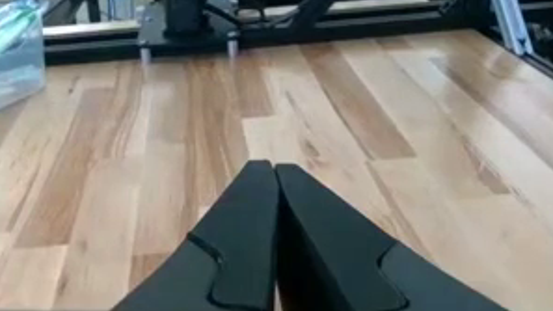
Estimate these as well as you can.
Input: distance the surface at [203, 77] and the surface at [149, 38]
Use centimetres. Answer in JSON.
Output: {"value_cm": 12.1}
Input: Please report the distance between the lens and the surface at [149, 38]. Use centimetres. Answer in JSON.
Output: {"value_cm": 75.9}
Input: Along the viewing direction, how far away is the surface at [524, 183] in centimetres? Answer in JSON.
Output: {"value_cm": 46.7}
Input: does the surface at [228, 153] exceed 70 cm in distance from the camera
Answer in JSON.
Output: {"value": false}
